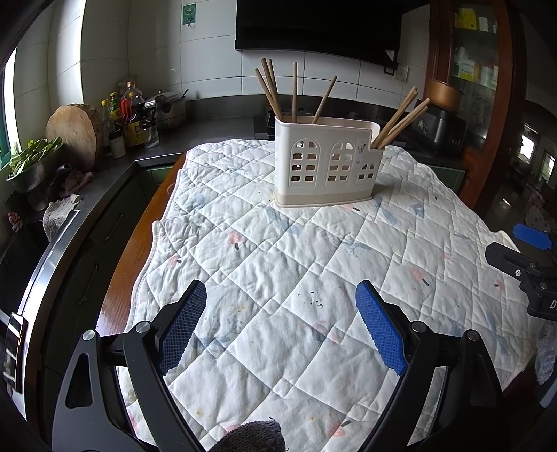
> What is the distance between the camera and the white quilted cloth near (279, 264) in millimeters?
about 273mm
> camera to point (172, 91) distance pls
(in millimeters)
about 894mm
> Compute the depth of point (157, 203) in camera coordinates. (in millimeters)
about 386mm
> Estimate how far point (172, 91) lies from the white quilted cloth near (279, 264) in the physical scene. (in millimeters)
about 1157mm
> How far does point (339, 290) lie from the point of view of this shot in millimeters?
about 242mm
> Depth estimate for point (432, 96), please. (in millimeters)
about 754mm
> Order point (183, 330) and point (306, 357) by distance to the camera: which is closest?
point (183, 330)
